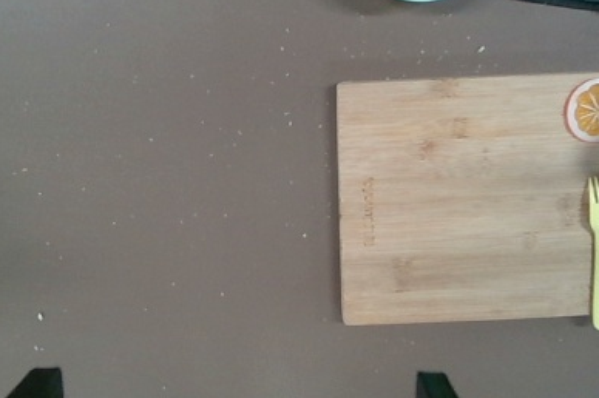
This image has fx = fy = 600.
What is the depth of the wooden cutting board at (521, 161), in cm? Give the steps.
True span ≈ 23.8 cm
Edges: (518, 75), (528, 317)
Span in the image = sqrt((528 - 518)^2 + (317 - 75)^2) = 242 px
Distance from the camera = focal length * true span / span in the image = 600 * 23.8 / 242 = 59.0 cm
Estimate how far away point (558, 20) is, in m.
0.532
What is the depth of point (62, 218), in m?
0.582
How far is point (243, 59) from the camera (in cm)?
54.4
